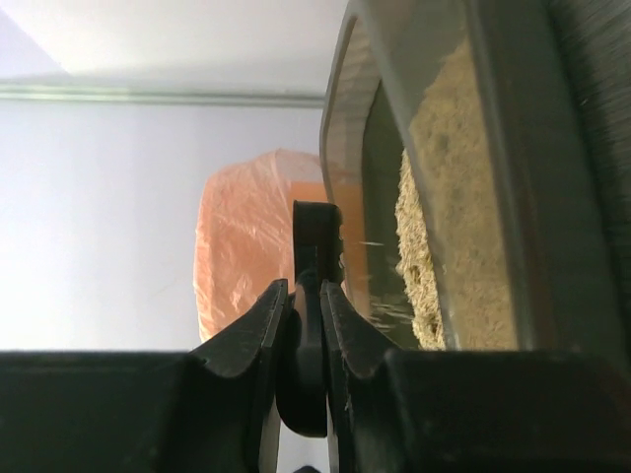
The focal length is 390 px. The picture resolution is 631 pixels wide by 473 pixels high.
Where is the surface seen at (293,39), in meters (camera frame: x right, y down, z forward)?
(-0.030, -0.356, 0.681)

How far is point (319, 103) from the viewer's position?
924 millimetres

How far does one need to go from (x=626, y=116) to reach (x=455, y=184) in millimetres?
87

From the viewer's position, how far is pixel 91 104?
878 millimetres

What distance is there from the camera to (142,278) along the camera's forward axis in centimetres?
88.7

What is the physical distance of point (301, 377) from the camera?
0.09 m

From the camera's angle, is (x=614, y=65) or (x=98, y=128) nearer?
(x=614, y=65)

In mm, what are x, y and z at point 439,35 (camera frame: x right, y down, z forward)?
(67, -106, 198)

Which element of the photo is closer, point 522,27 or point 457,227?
point 457,227

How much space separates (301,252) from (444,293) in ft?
0.22

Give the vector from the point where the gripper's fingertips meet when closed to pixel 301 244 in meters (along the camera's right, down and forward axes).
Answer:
(-0.002, -0.016, 0.040)

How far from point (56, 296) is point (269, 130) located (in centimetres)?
61.6

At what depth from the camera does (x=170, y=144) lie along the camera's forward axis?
89.6cm

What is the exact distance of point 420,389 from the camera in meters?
0.03

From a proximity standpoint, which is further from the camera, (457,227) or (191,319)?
(191,319)

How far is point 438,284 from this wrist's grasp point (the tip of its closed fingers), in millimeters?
67

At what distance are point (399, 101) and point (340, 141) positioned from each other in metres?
0.21

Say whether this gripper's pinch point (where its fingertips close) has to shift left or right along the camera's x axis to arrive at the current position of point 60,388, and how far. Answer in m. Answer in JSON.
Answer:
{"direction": "left", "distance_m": 0.018}

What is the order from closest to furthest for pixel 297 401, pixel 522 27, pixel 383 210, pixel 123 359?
pixel 123 359 < pixel 297 401 < pixel 522 27 < pixel 383 210

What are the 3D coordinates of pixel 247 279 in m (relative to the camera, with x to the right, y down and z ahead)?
(-0.068, 0.042, 0.423)

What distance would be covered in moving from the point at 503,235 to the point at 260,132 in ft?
2.69

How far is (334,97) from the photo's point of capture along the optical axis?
0.34 metres

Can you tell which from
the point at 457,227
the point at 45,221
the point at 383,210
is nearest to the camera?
the point at 457,227

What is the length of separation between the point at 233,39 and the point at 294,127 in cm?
27.8

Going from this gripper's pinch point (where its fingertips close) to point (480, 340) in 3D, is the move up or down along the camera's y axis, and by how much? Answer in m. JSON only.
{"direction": "down", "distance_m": 0.024}

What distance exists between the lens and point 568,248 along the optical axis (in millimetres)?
169

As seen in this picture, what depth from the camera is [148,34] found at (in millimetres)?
666
